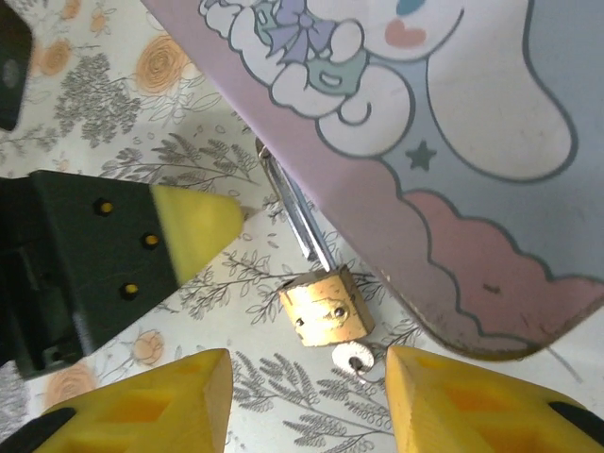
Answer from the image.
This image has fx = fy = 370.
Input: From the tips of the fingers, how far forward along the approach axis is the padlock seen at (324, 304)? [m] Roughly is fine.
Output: 0.04
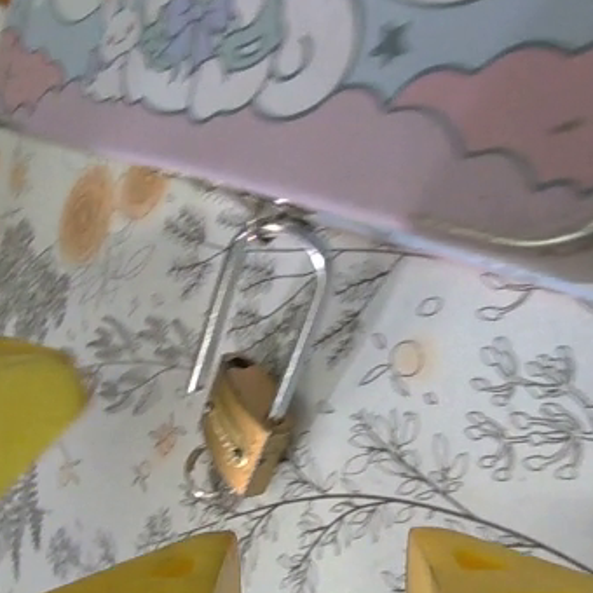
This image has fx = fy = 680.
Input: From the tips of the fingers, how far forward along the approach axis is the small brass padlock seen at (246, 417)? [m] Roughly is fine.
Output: 0.08
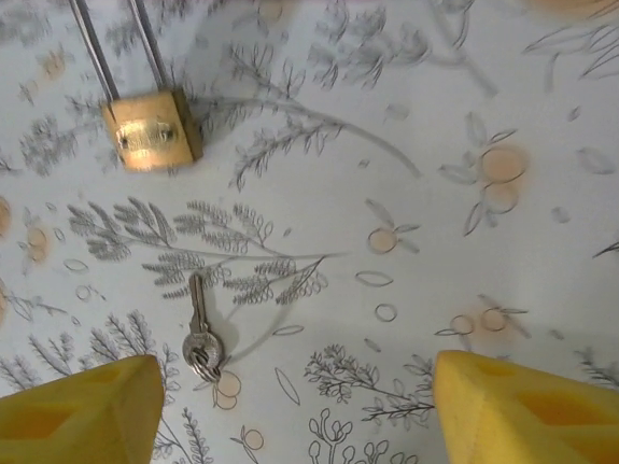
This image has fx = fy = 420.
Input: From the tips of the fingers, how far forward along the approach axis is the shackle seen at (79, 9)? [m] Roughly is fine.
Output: 0.08
